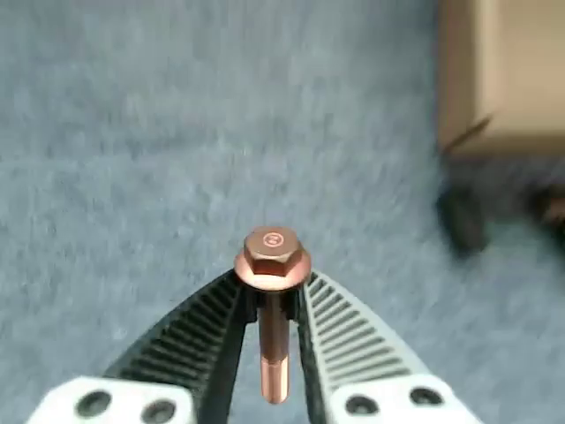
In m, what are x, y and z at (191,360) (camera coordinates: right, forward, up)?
(-0.019, 0.085, -0.032)

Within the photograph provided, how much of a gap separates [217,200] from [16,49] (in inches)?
6.92

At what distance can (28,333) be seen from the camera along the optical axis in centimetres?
26.0

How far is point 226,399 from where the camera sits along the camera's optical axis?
94 millimetres

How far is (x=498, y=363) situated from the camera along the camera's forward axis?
22.5 cm

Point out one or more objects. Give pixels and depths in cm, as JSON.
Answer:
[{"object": "copper bolt", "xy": [273, 322], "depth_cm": 11.6}]

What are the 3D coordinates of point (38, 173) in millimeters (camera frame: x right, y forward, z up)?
(-162, 265, 25)

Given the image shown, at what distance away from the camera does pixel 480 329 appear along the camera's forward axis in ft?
0.74

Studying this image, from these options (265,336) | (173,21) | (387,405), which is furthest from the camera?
(173,21)

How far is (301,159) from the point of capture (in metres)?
0.24

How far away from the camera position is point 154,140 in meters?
0.26

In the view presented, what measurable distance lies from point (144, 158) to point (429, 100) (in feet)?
0.59

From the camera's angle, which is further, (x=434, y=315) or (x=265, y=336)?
(x=434, y=315)

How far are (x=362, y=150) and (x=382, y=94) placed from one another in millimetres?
36

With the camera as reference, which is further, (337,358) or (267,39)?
(267,39)

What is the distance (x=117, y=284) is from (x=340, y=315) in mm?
201

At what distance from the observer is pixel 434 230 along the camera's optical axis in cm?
23.3

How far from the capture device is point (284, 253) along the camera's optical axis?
0.11 meters
